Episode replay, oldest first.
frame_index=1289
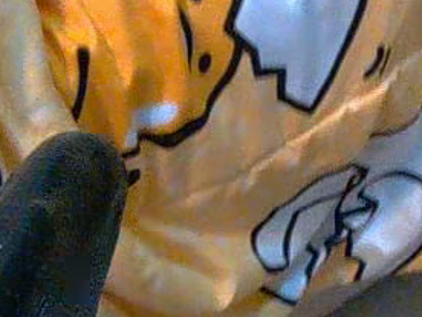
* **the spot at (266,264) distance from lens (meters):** 0.421
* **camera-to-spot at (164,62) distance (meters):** 0.310
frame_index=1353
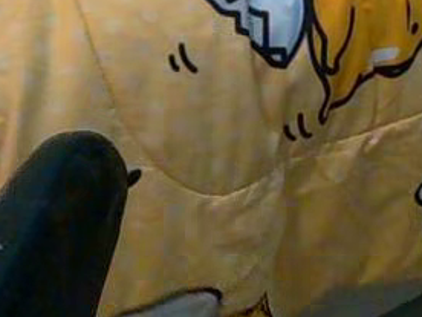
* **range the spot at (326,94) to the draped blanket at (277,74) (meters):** 0.052
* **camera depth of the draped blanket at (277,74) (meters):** 0.504
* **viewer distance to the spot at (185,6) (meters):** 0.482
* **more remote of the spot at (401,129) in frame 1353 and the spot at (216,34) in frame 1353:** spot at (401,129) in frame 1353
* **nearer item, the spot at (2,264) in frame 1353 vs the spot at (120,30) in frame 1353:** spot at (2,264) in frame 1353
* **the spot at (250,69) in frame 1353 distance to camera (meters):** 0.495
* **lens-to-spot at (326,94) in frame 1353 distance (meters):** 0.527
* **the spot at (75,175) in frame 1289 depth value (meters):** 0.087
